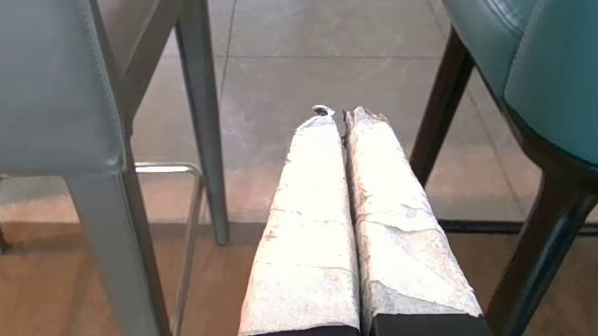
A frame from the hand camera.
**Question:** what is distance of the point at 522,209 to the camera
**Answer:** ~108.7 cm

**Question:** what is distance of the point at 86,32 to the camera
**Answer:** ~29.3 cm

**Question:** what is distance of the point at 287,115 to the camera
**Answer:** ~130.5 cm

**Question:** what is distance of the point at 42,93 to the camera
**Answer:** ~31.2 cm

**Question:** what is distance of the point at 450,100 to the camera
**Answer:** ~66.1 cm

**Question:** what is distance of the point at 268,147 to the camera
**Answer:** ~121.5 cm

